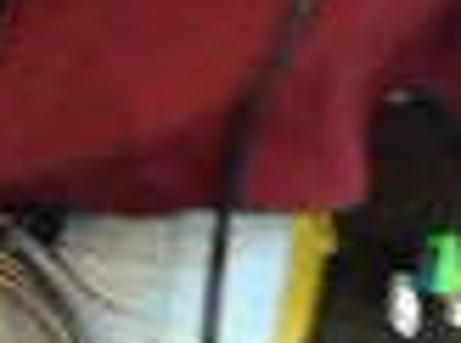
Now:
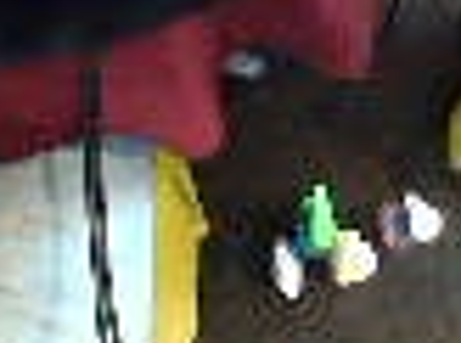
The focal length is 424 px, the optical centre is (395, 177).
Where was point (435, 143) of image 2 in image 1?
out of view
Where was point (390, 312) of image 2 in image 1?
out of view
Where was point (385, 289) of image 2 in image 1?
out of view
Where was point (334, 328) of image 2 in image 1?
out of view
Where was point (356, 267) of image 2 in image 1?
out of view
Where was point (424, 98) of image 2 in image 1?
out of view
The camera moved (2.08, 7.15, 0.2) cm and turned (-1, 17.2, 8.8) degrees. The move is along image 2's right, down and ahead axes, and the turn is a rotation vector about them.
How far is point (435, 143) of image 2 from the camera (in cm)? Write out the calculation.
Match in image 1: out of view, so can't triangulate
Depth by eye ≈ 106.2 cm
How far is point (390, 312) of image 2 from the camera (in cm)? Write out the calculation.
Match in image 1: out of view, so can't triangulate
Depth by eye ≈ 96.5 cm
